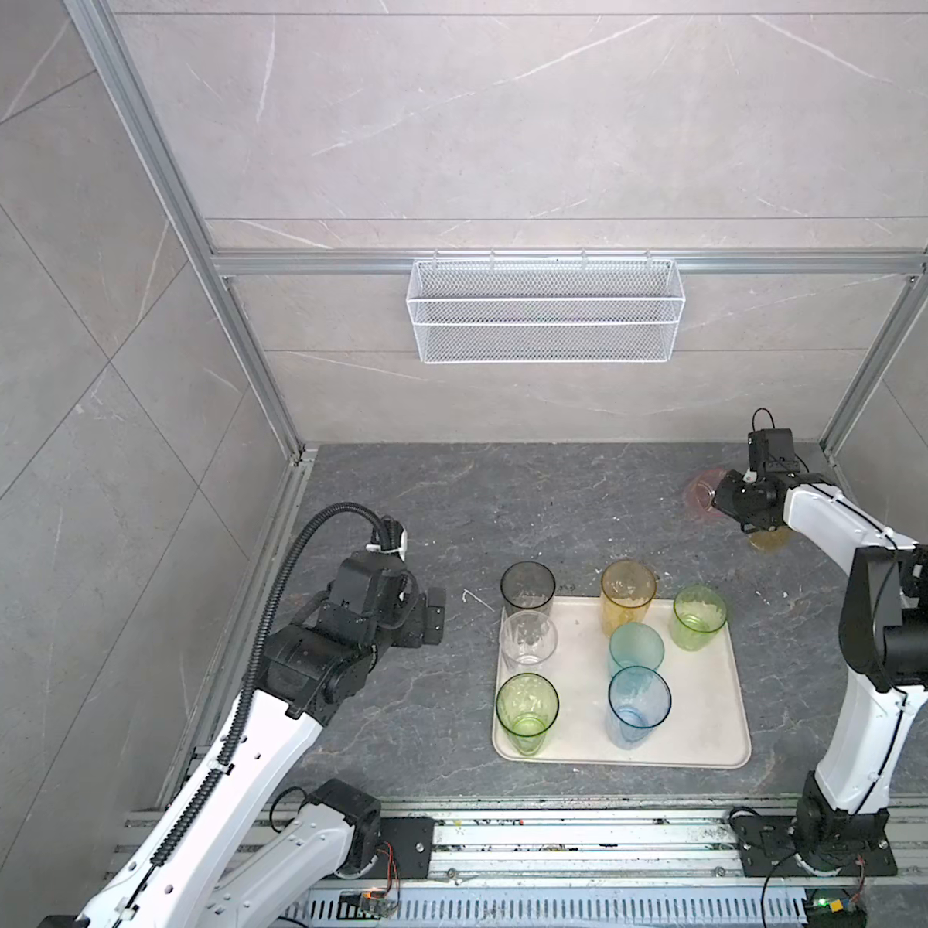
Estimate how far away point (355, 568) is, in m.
0.53
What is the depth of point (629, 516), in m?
1.12
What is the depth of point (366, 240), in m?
0.93
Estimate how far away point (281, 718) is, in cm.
45.8
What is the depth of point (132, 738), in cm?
78.0
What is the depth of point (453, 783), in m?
0.81
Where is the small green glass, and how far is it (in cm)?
(699, 611), 96.0 cm
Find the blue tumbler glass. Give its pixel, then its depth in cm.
(636, 705), 85.7 cm
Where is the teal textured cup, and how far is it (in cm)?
(632, 644), 89.2 cm
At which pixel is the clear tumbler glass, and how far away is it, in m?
(528, 637), 0.874 m
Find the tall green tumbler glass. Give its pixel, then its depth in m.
(527, 712), 0.847 m
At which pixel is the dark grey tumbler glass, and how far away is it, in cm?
(521, 581), 85.9 cm
